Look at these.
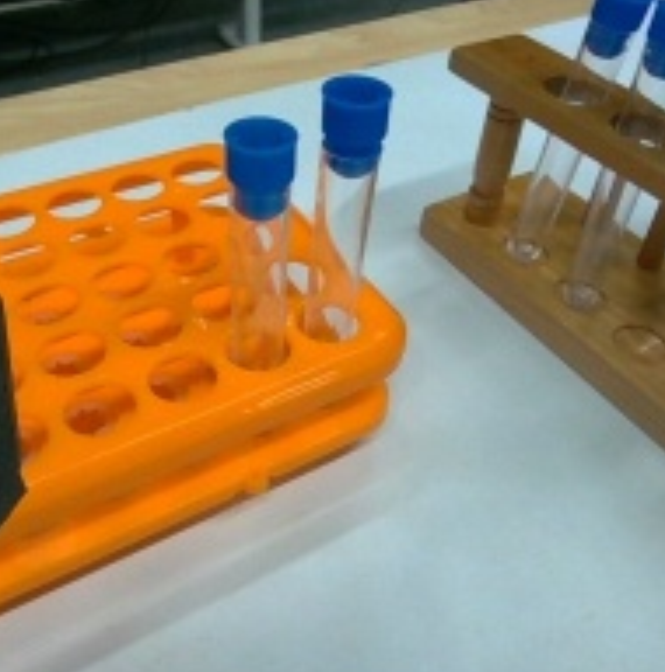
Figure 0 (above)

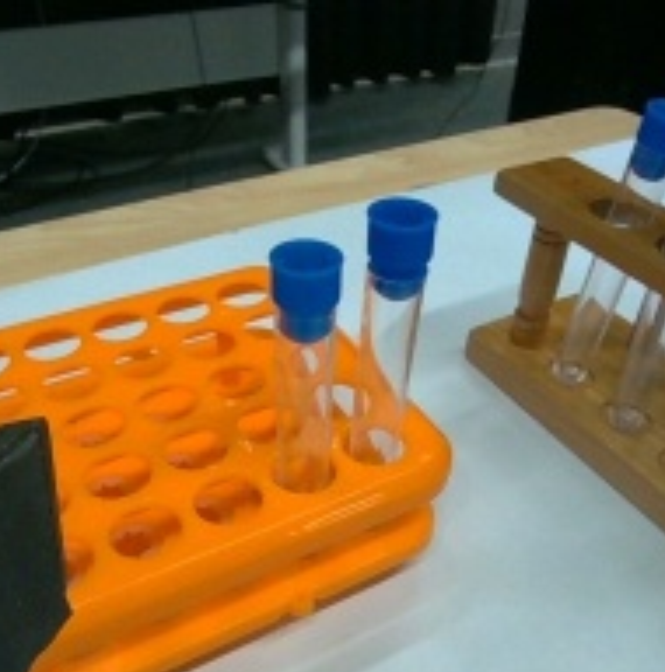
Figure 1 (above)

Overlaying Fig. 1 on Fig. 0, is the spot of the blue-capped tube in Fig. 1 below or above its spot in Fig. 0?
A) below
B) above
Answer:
A
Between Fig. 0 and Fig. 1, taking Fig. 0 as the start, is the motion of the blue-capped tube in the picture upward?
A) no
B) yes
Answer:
A
